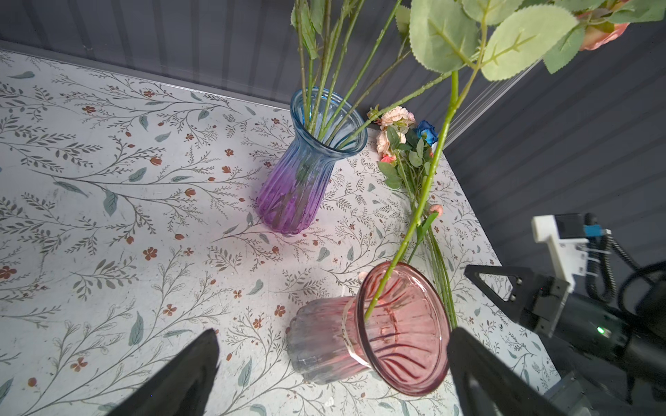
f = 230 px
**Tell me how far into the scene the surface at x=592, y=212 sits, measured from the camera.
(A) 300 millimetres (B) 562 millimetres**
B

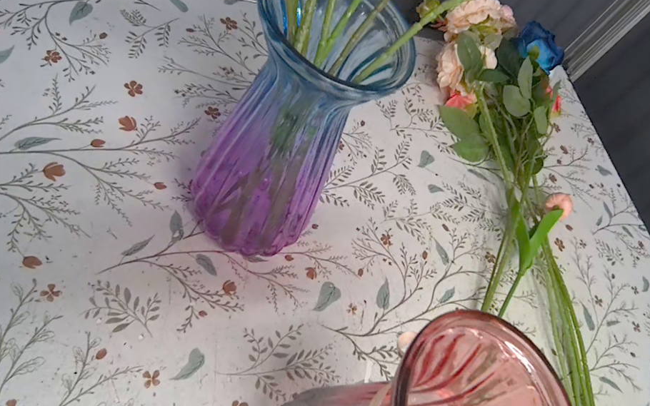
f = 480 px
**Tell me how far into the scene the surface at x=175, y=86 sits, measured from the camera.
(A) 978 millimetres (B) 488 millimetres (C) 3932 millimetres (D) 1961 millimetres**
B

